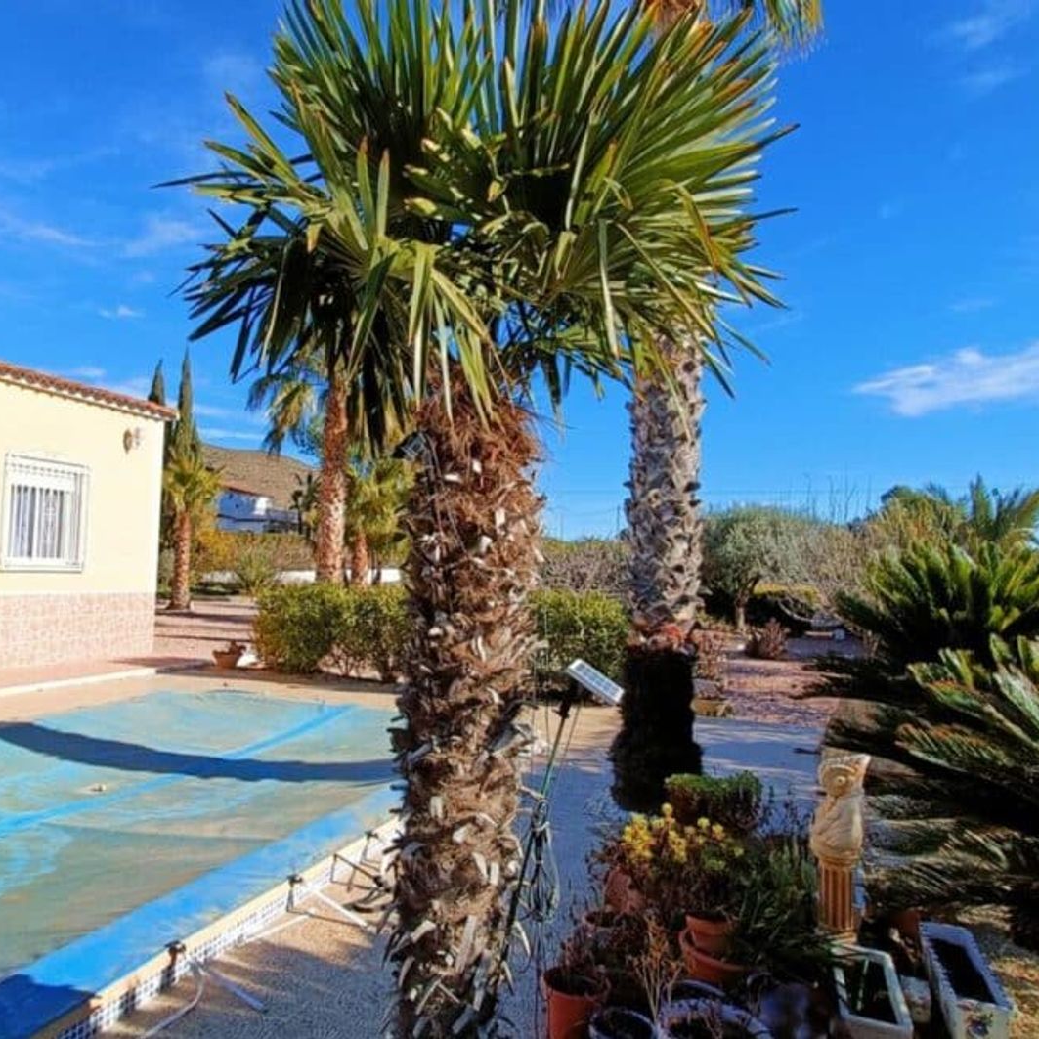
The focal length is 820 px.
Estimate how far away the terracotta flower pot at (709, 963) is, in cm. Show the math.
Edges: (679, 935), (742, 978)
Actual span ~ 35.2 cm
Span in pixels = sqrt((742 - 679)**2 + (978 - 935)**2) = 76 px
Distance = focal length * actual span / span in pixels = 820 * 35.2 / 76 = 379.8 cm
